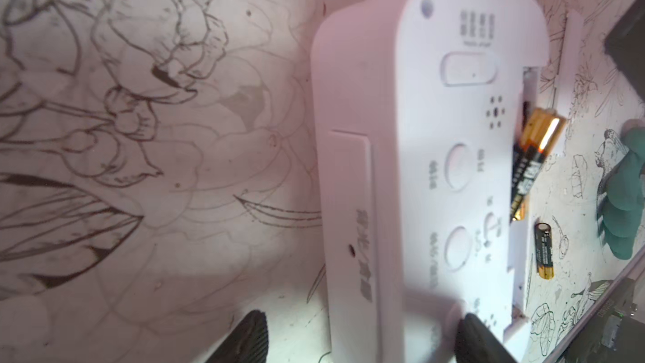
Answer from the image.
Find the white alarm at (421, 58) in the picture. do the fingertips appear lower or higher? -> lower
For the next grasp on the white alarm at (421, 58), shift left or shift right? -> right
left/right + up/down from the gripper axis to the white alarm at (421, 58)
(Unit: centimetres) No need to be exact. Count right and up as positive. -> [1, 8]
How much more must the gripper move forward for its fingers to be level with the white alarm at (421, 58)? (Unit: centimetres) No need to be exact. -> 1
